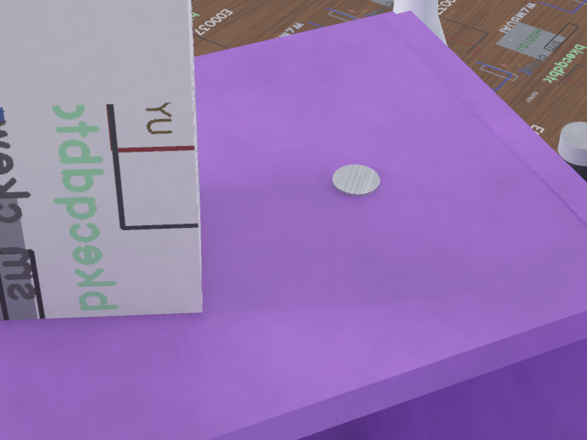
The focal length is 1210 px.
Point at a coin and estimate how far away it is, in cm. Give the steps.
Pixel: (356, 180)
Edge pixels: (332, 180), (379, 180)
Size in the image = 379 - 332 = 47 px
Physical size ≈ 1.9 cm
Distance = focal length × physical size / size in the image = 1210 × 1.9 / 47 = 48.9 cm
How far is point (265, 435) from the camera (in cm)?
39.3
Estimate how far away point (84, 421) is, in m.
0.386
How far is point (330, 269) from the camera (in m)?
0.442
